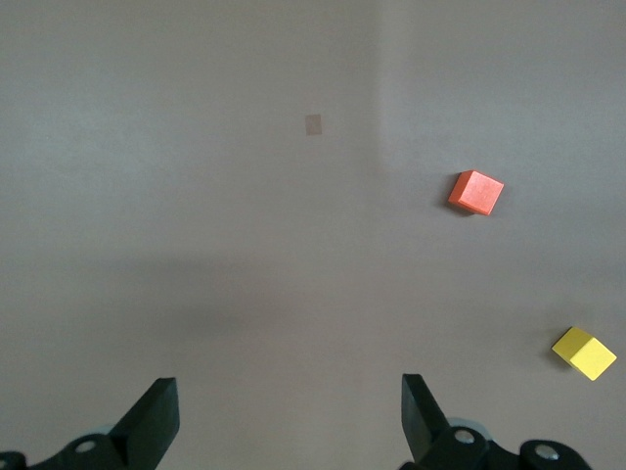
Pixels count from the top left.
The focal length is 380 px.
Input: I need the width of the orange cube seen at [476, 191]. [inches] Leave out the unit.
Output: 2.4
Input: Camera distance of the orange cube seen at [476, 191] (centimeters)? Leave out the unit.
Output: 52.9
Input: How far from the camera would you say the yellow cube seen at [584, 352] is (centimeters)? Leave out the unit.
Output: 55.3
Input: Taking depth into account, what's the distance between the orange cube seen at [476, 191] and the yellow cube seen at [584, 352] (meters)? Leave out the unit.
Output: 0.291
